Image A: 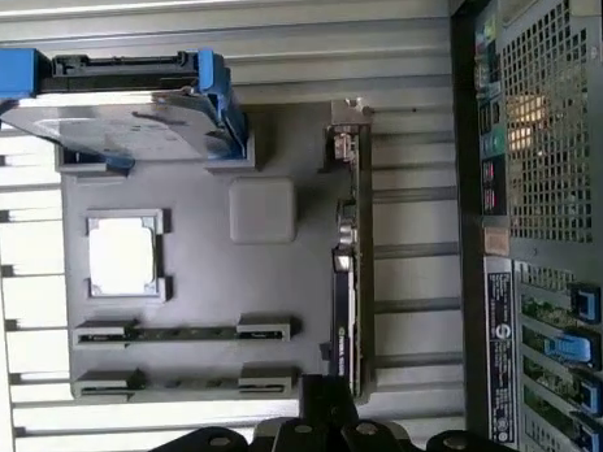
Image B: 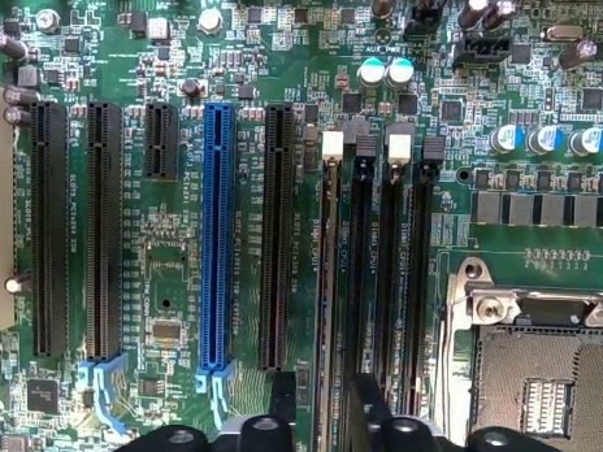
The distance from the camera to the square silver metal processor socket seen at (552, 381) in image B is 177 mm.
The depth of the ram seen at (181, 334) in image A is 346 mm.
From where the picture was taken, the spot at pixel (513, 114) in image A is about 295 mm away.
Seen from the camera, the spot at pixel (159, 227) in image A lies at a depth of 344 mm.
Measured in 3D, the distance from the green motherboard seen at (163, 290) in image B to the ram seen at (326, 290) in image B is 59 mm.
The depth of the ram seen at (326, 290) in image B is 176 mm.
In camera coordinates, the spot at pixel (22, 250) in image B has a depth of 184 mm.
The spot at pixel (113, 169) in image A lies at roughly 329 mm from the camera.
